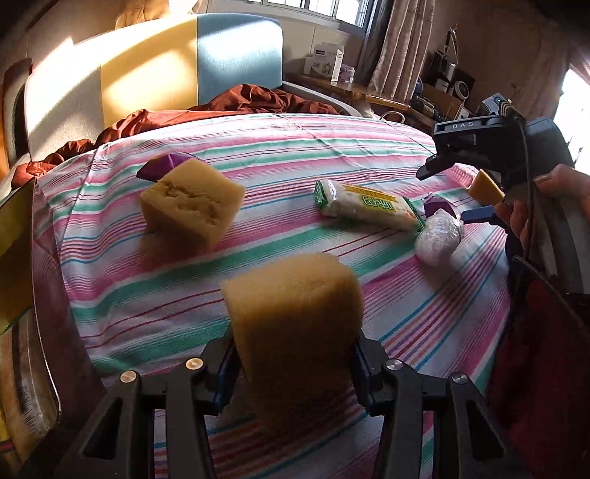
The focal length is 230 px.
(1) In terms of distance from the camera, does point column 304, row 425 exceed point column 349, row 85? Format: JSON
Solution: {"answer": false}
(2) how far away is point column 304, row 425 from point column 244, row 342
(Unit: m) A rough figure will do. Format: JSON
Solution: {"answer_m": 0.06}
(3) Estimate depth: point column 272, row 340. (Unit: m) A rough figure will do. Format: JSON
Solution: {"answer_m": 0.07}
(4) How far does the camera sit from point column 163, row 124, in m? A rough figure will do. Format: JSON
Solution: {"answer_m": 0.33}
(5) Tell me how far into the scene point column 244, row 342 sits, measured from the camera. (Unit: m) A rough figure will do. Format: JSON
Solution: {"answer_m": 0.07}
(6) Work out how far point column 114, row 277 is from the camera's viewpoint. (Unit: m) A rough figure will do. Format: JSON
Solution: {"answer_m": 0.13}
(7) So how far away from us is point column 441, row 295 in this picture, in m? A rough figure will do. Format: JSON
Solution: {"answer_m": 0.16}
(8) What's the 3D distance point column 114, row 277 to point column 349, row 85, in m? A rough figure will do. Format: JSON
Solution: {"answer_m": 1.34}
